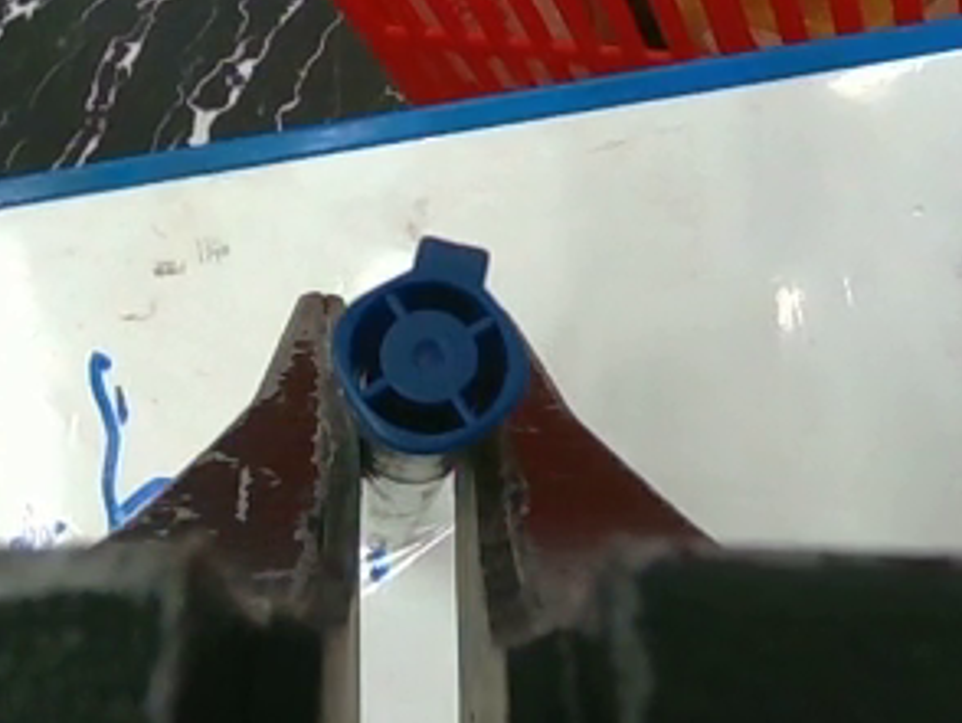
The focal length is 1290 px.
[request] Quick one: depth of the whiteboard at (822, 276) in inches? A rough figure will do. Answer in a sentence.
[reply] The camera is 9 inches from the whiteboard at (822, 276).
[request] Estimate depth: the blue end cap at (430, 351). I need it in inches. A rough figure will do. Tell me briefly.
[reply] Around 4 inches.
